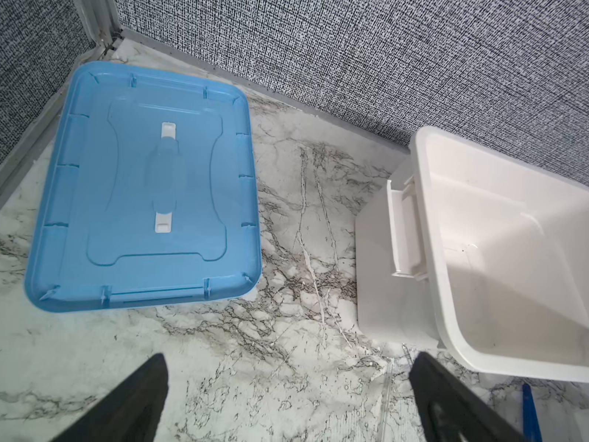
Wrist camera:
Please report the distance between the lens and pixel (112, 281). ~272 millimetres
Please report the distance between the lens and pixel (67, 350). ~241 millimetres
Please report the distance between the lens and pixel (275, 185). ~399 millimetres
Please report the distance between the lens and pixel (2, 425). ~209 millimetres
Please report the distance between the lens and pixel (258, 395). ~282 millimetres
